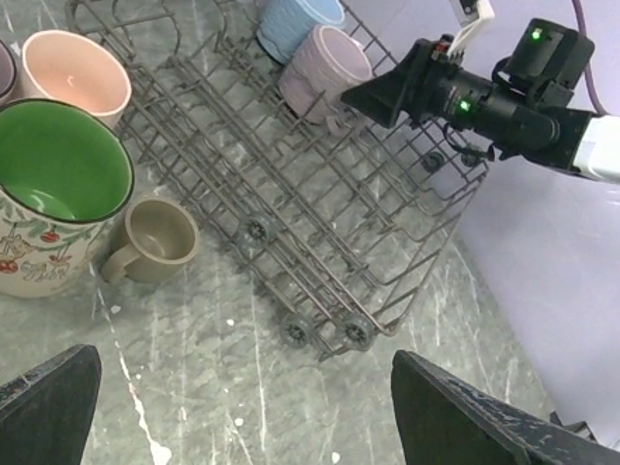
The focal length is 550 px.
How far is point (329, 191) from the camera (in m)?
0.694
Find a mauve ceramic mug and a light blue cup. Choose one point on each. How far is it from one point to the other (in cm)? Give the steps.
Mauve ceramic mug: pixel (329, 63), depth ≈ 66.4 cm
Light blue cup: pixel (301, 4), depth ≈ 70.2 cm
Gap in the image plane ≈ 9.7 cm
Depth gap = 70.2 − 66.4 = 3.8 cm
Straight-line distance = √(gap in the image plane² + depth gap²) = √(9.7² + 3.8²) = 10.4 cm
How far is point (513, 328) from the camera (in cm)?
84.5
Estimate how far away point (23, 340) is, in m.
0.405
